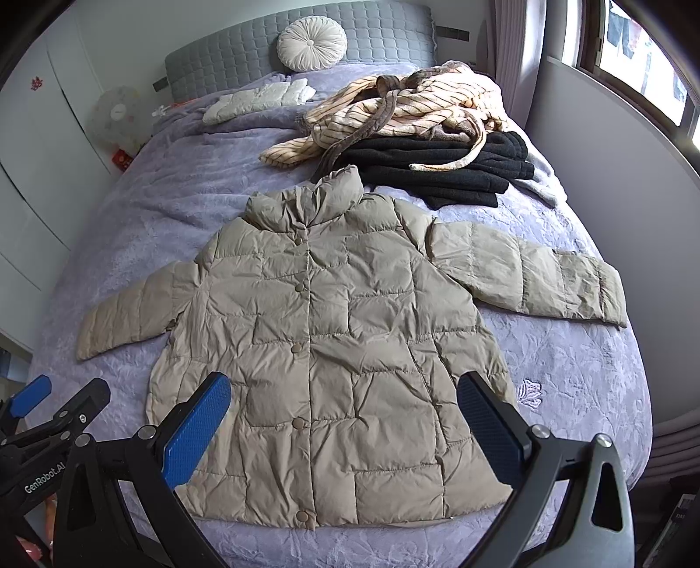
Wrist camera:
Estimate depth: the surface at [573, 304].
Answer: 36.5 centimeters
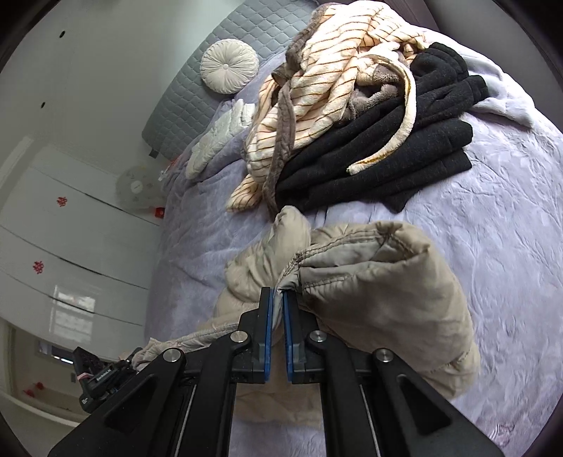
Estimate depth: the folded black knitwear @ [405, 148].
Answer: 25.4 centimeters
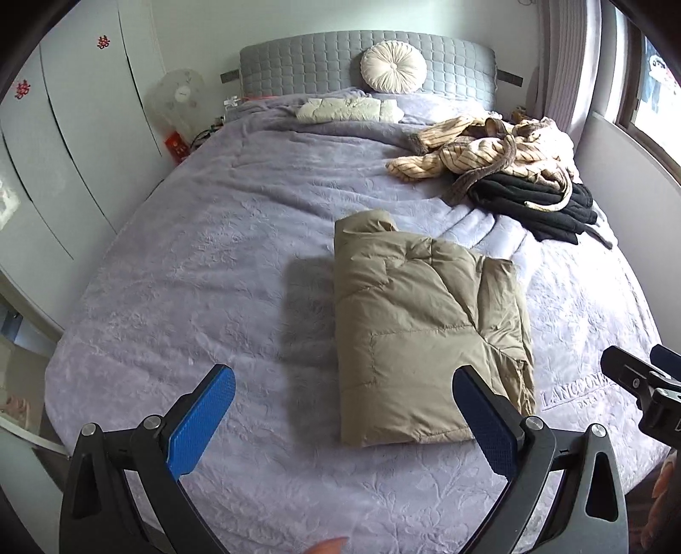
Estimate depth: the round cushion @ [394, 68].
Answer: 106.5 centimeters
